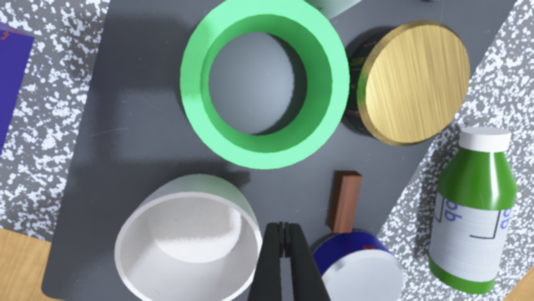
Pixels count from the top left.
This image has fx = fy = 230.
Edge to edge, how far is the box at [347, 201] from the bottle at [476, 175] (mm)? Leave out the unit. 75
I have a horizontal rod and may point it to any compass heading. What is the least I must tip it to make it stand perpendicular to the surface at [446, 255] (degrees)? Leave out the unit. 15
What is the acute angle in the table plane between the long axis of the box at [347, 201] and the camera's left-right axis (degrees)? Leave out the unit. 86
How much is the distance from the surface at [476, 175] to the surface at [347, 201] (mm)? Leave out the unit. 101
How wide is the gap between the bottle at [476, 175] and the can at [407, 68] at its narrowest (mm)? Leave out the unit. 28
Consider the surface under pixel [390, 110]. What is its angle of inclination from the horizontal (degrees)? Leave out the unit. 0
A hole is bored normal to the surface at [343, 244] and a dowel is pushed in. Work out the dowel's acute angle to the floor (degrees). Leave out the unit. 0
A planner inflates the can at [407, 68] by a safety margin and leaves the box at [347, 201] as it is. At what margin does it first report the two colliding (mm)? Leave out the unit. 33
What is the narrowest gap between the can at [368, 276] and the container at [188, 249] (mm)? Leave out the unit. 62
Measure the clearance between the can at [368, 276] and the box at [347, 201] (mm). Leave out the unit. 5
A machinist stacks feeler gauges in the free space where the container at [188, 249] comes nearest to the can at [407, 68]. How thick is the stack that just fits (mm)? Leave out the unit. 102
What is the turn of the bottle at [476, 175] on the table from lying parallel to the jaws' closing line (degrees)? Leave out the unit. 82
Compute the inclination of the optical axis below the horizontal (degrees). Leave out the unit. 71
